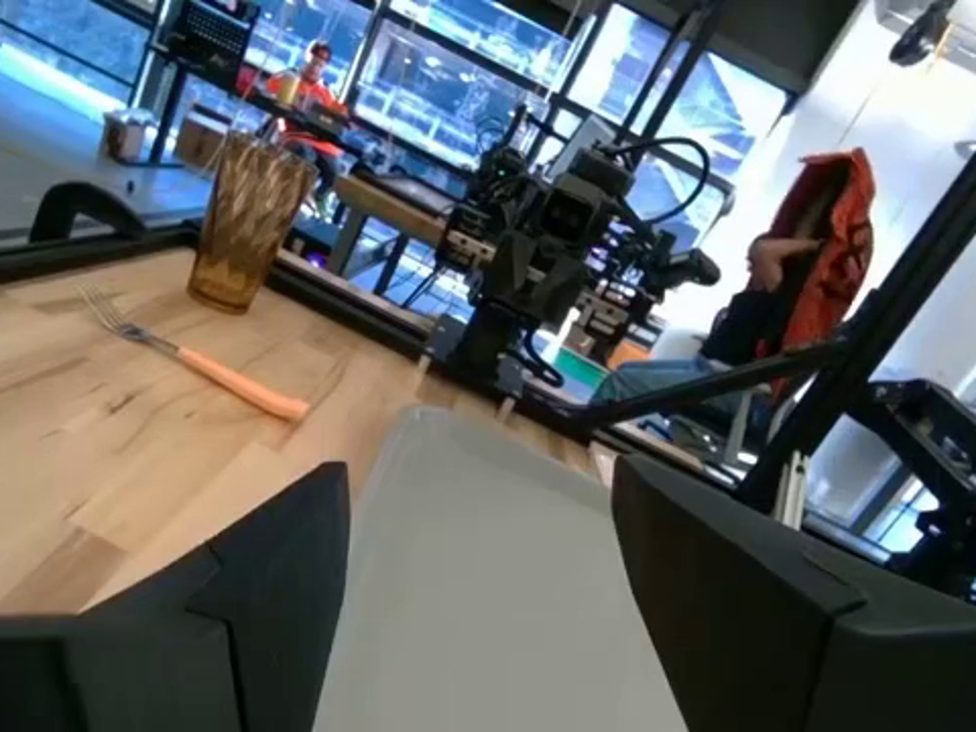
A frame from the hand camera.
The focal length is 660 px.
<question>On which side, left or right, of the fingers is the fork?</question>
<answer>Left</answer>
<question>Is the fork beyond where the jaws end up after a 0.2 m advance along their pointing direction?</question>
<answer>Yes</answer>
